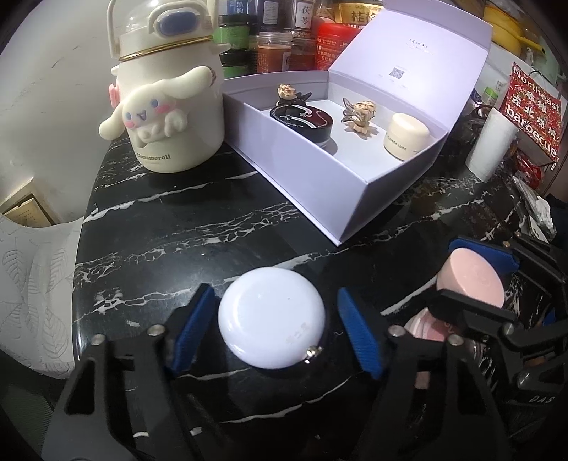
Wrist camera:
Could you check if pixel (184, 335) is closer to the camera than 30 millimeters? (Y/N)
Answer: N.
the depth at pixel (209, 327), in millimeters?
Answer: 114 millimeters.
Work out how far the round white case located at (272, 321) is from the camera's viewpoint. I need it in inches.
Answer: 3 inches.
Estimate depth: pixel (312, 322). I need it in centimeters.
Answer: 9 centimeters.
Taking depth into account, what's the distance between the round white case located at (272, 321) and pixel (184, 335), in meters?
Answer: 0.04 meters.
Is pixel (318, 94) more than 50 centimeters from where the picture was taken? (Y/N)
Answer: N.
